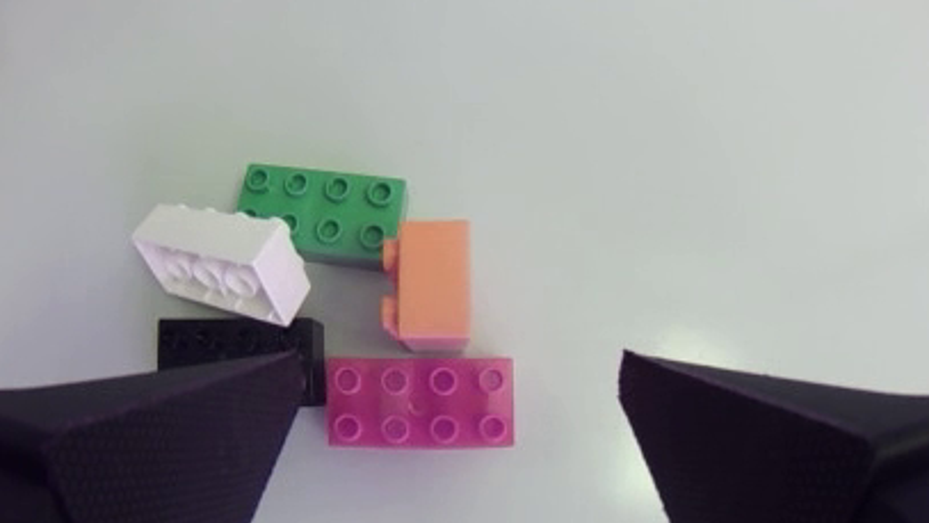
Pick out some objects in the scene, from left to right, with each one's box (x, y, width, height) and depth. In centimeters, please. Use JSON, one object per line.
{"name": "white toy brick", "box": [132, 206, 178, 121], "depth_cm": 14.8}
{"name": "green toy brick", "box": [237, 164, 169, 105], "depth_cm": 18.2}
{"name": "magenta toy brick", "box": [326, 359, 188, 89], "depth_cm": 16.5}
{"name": "orange toy brick", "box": [381, 219, 89, 133], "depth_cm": 13.5}

